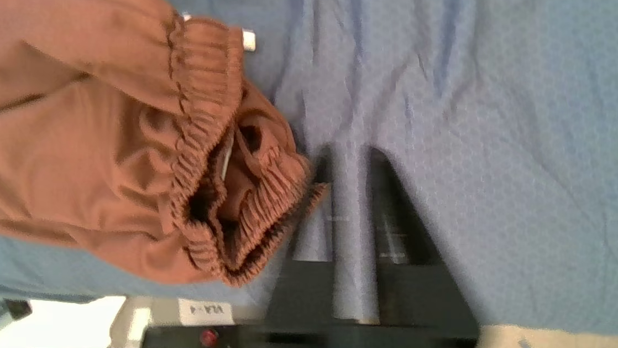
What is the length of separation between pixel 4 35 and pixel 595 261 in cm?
39.9

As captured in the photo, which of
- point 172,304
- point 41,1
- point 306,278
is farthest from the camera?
point 172,304

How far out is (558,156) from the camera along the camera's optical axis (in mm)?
229

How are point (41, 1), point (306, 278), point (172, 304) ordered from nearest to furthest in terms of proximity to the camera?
point (306, 278) → point (41, 1) → point (172, 304)

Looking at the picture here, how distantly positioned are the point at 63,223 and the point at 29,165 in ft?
0.171

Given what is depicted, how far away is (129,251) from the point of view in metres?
0.268

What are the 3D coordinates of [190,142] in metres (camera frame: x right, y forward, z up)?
(-0.076, 0.231, 0.020)

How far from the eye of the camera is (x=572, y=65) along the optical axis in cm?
22.3

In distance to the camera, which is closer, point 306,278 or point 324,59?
point 306,278

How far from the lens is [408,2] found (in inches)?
9.71

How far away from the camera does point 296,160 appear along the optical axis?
0.240 meters

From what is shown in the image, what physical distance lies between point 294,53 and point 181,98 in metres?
0.089

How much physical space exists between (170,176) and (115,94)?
6.9 cm

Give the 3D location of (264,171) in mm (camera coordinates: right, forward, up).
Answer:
(-30, 241, 2)

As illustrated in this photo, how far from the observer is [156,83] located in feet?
0.730

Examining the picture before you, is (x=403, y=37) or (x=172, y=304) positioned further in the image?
(x=172, y=304)

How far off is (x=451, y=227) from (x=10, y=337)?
51.01 inches

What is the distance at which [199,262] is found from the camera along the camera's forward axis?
24.7cm

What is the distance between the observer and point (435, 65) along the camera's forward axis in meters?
0.243

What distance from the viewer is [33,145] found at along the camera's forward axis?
0.280 meters

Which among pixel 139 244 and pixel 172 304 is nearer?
pixel 139 244

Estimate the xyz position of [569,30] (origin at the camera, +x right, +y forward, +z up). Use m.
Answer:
(0.170, 0.222, 0.094)

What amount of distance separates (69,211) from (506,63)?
342mm
